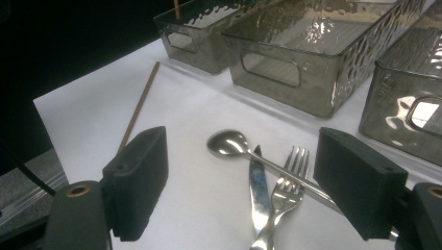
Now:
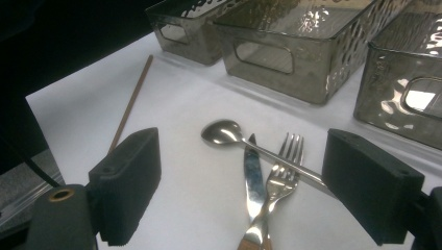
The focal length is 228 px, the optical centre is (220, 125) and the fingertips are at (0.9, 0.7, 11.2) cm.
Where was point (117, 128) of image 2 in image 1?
[123, 135]
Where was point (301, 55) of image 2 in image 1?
[308, 70]
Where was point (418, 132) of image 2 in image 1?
[423, 150]
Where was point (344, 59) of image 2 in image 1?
[350, 74]
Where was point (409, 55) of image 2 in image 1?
[414, 75]
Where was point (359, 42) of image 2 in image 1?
[365, 57]
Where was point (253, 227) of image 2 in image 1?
[259, 240]
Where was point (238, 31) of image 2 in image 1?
[245, 43]
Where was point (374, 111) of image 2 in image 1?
[379, 127]
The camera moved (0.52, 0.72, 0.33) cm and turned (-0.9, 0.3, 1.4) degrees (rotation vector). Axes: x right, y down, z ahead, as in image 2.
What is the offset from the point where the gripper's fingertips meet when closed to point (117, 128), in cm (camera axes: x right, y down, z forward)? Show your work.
Same point in image 1: (123, 135)
Lens distortion: small
Corrected for the turn = (123, 135) rotated by (0.9, -0.3, -1.4) degrees = (122, 134)
Disparity in y = 134 - 128 = 6 px, too small to triangulate
Depth ≈ 29.7 cm
Right of the camera ≈ -13.6 cm
Down from the camera ≈ 0.5 cm
From the fingertips = (right, down, depth) - fingertips = (-13.6, 0.5, 29.7) - (0.9, 0.7, 11.2) = (-14.5, -0.2, 18.5) cm
Would the fingertips close on that exact spot? no
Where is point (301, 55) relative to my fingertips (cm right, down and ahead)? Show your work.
Same point in image 1: (308, 70)
Lens distortion: small
Corrected for the turn = (308, 70) rotated by (0.9, -0.3, -1.4) degrees = (306, 64)
Disparity in y = 64 - 55 = 9 px, too small to triangulate
Depth ≈ 21.5 cm
Right of the camera = (x - centre x) · depth / focal length = (301 - 220) · 21.5 / 228 = 7.6 cm
Down from the camera = (y - centre y) · depth / focal length = (55 - 125) · 21.5 / 228 = -6.6 cm
From the fingertips = (right, down, depth) - fingertips = (7.6, -6.6, 21.5) - (0.9, 0.7, 11.2) = (6.7, -7.3, 10.3) cm
Would the fingertips close on that exact spot? no
